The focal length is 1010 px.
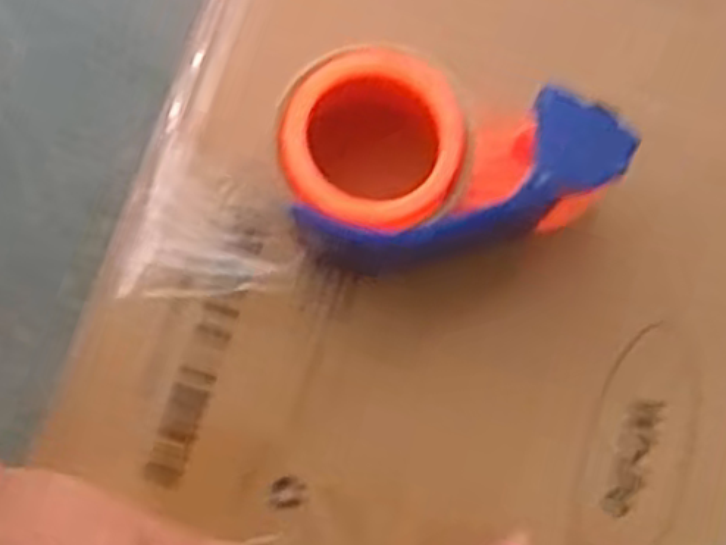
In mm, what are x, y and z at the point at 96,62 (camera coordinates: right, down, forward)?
(-150, -118, 563)

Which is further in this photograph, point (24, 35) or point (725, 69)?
point (24, 35)

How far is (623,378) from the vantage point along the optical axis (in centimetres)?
45.7

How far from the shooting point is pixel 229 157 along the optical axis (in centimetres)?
46.3

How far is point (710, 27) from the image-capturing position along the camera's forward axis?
469 millimetres

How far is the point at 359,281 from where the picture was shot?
18.20 inches

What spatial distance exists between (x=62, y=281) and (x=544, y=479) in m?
0.270

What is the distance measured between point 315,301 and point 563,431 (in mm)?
125

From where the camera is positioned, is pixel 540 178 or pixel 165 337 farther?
pixel 165 337

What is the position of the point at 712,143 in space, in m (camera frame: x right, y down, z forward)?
(0.160, -0.059, 0.459)

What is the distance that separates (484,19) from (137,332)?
0.720 feet

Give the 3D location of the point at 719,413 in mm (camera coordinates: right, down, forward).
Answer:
(155, 61, 446)

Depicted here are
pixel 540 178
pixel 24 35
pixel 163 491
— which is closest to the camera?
pixel 540 178

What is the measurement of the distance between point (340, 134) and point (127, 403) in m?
0.151

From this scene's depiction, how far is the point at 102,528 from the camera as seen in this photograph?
40.5 cm

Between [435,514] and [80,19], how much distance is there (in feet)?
1.107

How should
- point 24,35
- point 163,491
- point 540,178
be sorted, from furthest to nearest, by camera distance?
point 24,35 > point 163,491 > point 540,178

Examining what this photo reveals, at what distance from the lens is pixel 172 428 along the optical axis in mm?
442

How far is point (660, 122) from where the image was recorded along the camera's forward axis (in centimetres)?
46.6

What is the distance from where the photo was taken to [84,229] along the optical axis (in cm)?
54.4

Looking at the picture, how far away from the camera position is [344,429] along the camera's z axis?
453mm

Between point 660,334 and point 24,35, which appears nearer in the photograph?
point 660,334

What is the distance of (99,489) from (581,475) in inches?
8.13
